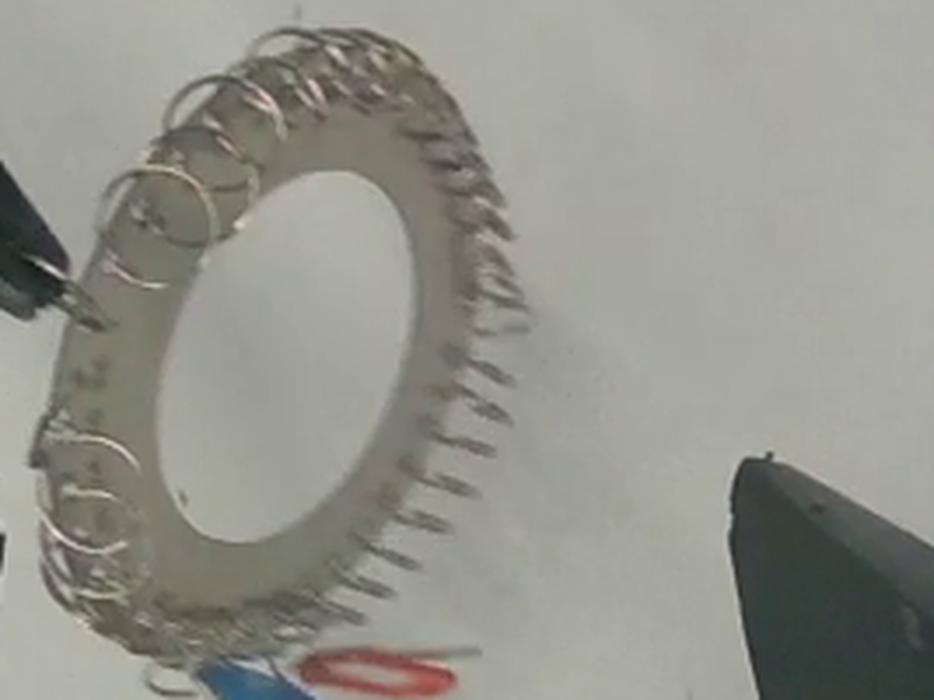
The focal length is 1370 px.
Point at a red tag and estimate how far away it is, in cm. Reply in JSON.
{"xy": [379, 673], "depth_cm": 42.4}
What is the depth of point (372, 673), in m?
0.425
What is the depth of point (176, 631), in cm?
28.5
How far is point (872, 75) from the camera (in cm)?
46.7
